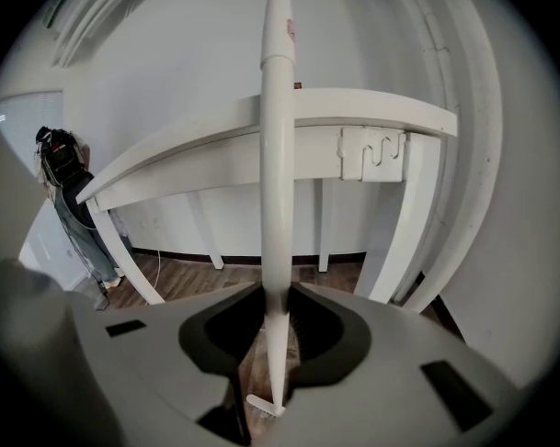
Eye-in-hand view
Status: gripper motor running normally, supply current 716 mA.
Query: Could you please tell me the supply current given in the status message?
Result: 716 mA
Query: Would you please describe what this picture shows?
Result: A gripper with dark jaws holds a white pole upright in front of a white table, in a room with pale walls and a brown wood-look floor.
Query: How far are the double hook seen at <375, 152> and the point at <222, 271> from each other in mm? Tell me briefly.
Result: 1055 mm or so.
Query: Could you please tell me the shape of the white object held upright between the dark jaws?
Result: It is a long, thin cylinder, like a pole.
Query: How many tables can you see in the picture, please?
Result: There is one table.
